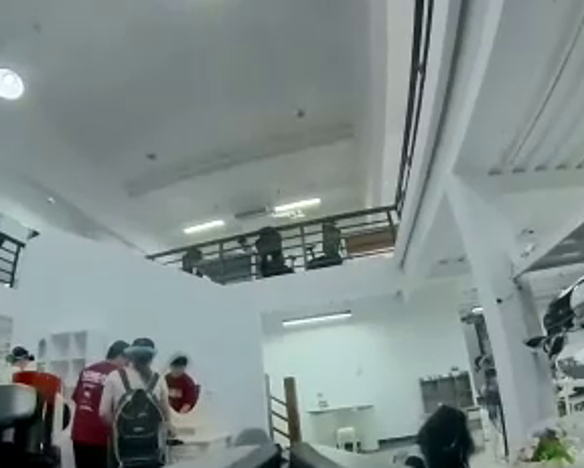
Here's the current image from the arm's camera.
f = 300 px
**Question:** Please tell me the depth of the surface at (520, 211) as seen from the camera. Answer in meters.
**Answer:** 2.61

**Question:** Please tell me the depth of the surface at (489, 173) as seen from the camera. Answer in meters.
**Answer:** 2.42

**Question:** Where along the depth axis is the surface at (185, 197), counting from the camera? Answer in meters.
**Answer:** 7.04

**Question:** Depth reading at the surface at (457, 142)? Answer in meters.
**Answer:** 1.80

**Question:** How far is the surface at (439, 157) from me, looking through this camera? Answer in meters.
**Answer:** 2.15

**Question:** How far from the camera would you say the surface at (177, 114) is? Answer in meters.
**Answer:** 5.17

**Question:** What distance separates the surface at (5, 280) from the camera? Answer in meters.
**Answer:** 4.03

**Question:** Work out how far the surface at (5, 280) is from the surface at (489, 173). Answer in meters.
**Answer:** 6.77

